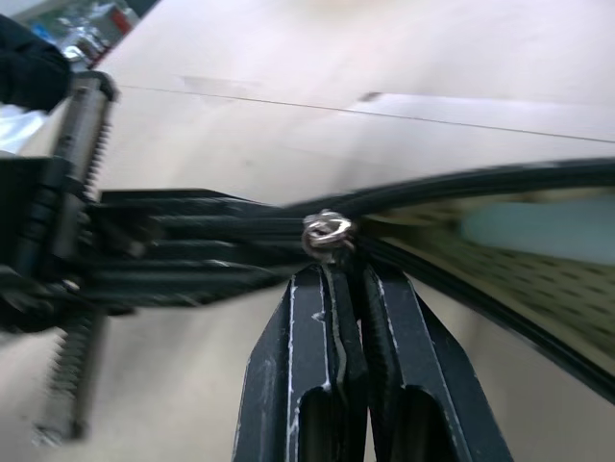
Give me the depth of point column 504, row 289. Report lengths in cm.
8.9
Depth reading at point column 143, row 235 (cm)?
11.5
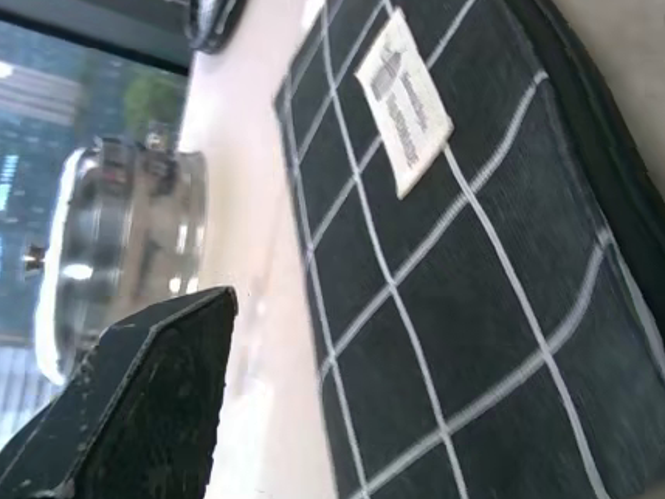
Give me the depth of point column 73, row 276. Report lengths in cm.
47.1
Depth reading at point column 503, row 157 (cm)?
11.7
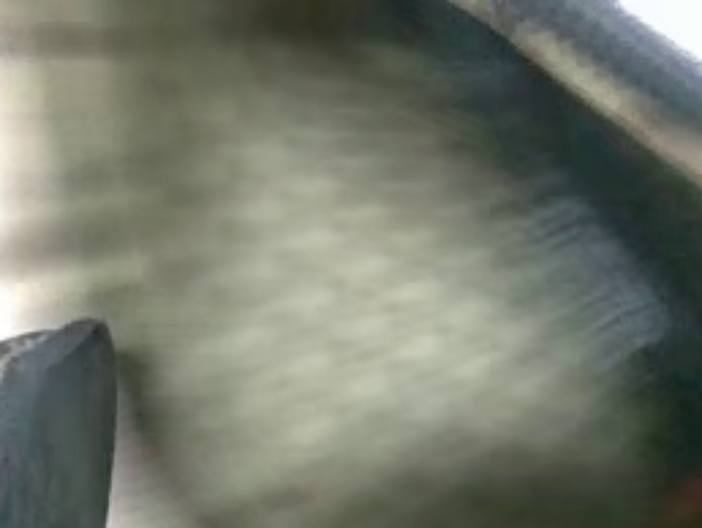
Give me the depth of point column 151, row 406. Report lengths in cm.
10.1
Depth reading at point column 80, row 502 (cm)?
8.3
